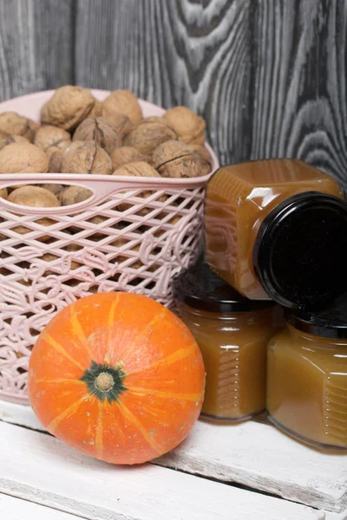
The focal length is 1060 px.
How wide do my fingers need to spread to hold the pumpkin stem at 105,380?

3 centimeters

Pick the farther one: the walnut at 68,107 or the pumpkin stem at 105,380.

the walnut

Quick question, how long is the jar of jam at 227,342?

11 centimeters

How wide do my fingers need to spread to hold the walnut at 68,107?

3 centimeters

I need the width of the orange pumpkin at 117,377.

11 centimeters

What is the real-world size of the black jar lid at 212,292 at its longest?

7 centimeters

